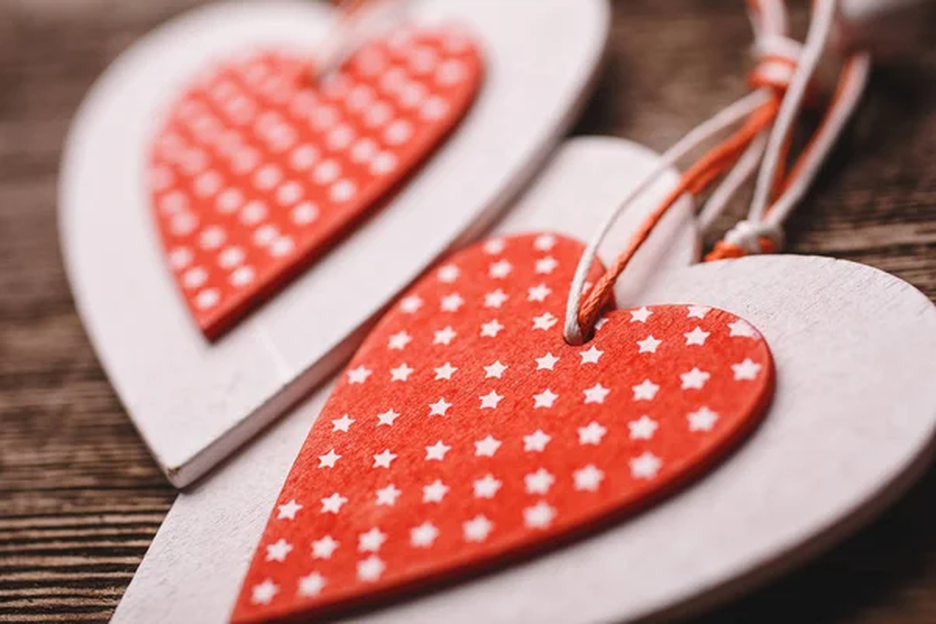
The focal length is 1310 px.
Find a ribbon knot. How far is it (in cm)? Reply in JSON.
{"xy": [774, 61], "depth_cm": 13.7}
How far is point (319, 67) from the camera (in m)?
0.152
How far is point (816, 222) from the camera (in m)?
0.134
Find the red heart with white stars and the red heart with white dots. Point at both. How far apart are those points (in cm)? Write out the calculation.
Red heart with white stars: pixel (294, 159), depth ≈ 14.3 cm
Red heart with white dots: pixel (499, 431), depth ≈ 11.4 cm
Gap across the image ≈ 3.5 cm
Depth gap = 14.3 − 11.4 = 2.9 cm
Straight-line distance = √(gap across the image² + depth gap²) = √(3.5² + 2.9²) = 4.5 cm
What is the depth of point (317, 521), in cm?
11.3
